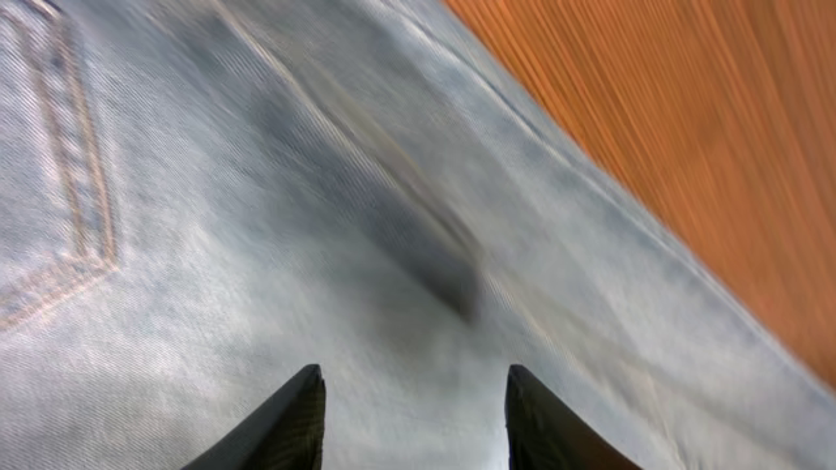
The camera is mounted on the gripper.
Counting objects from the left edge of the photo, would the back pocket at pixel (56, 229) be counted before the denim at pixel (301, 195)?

yes

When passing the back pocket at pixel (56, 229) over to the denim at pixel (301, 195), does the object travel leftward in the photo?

no

